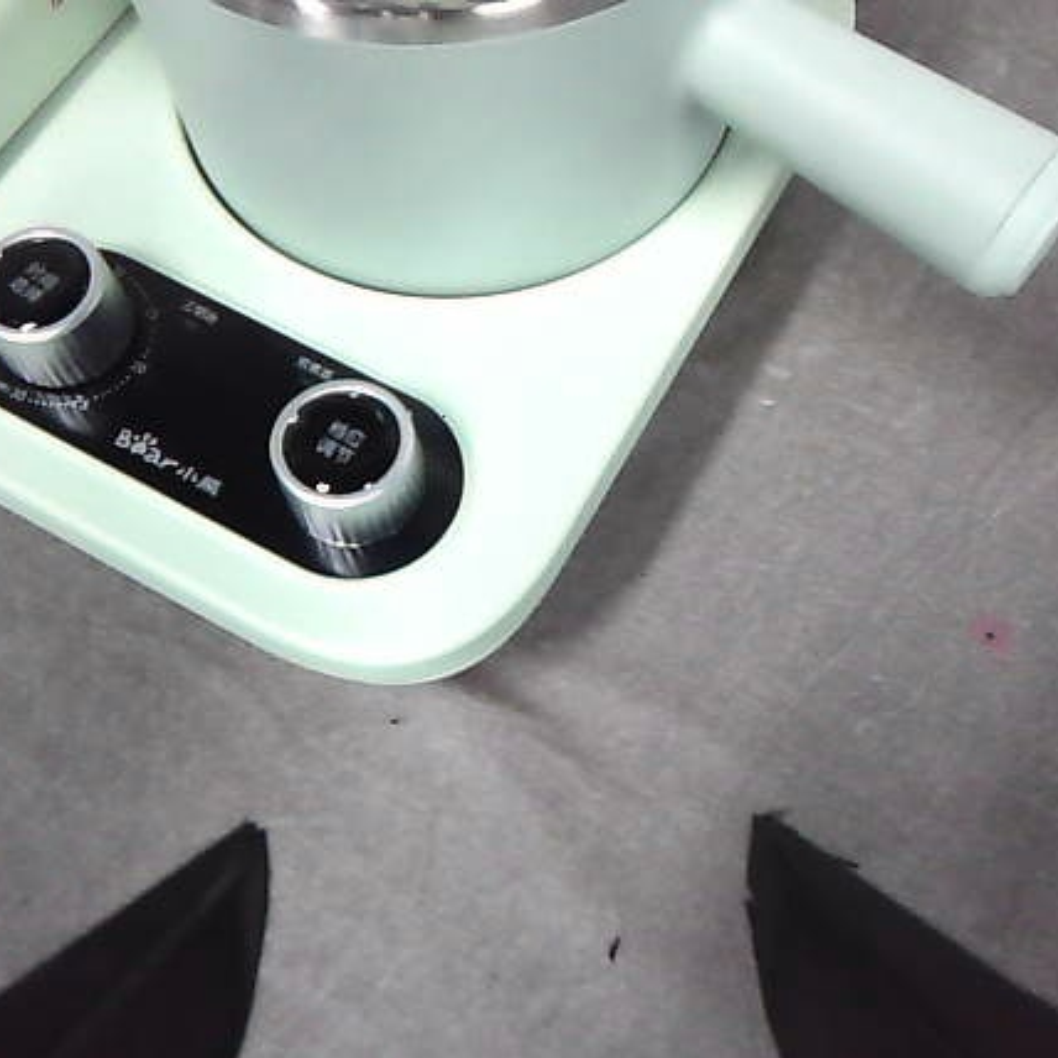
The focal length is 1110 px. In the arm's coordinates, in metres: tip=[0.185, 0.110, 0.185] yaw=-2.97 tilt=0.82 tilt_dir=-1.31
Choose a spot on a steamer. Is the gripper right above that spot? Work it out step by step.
Steamer: pixel (433, 147)
Spot straight below the gripper: (560, 1001)
Offset right in the image ≈ -0.020 m
Offset up in the image ≈ 0.159 m
Image right, in the arm's axes = (cos(yaw), sin(yaw)) = (cos(-2.97), sin(-2.97)) = (-0.985, -0.171)
Image up, in the arm's axes = (-sin(yaw), cos(yaw)) = (0.171, -0.985)
Move = offset right × image right + offset up × image up = -0.020 × (-0.985, -0.171) + 0.159 × (0.171, -0.985) = (0.047, -0.153) m
Goal = tip + move = (0.185, 0.110) + (0.047, -0.153) = (0.232, -0.043) m
Length of the move = √(0.047² + (-0.153)²) = 0.160 m
Lined up (within 0.02 m)? 0.160 ≥ 0.02, so no
